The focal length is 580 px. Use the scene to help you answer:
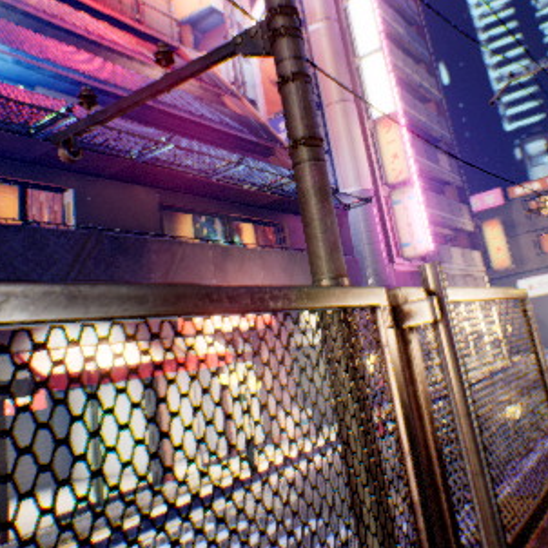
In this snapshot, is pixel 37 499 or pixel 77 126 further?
pixel 77 126

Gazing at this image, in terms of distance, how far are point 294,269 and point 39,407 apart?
8.58m

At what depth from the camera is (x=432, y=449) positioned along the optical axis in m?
2.21

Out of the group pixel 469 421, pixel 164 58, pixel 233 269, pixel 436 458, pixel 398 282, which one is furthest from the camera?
pixel 398 282

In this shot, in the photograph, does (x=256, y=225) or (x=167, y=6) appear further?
(x=167, y=6)

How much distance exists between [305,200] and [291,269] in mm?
14613

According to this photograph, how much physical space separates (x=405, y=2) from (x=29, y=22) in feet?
92.9

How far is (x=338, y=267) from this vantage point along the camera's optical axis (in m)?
3.27

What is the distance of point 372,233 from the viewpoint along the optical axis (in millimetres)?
25638

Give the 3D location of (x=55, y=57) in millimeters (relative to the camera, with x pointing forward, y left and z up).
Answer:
(15528, 5779, 5894)

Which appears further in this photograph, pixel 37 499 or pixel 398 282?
pixel 398 282

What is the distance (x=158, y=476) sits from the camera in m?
14.7

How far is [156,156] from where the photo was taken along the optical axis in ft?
45.1

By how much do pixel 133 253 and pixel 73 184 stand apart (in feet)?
7.87

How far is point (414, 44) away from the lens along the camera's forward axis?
37.0m

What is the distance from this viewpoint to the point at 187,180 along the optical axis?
15.9 meters

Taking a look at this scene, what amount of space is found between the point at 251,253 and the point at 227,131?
232 inches

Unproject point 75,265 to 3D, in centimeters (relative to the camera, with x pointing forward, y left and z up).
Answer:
(1199, 381, 28)

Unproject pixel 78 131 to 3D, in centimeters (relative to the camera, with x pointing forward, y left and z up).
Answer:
(474, 154, 118)

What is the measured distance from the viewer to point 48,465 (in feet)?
3.52

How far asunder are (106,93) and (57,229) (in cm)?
627

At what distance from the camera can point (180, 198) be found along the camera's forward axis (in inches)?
656

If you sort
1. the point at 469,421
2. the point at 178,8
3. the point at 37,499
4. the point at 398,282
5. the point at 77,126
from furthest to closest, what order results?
the point at 178,8 → the point at 398,282 → the point at 77,126 → the point at 469,421 → the point at 37,499
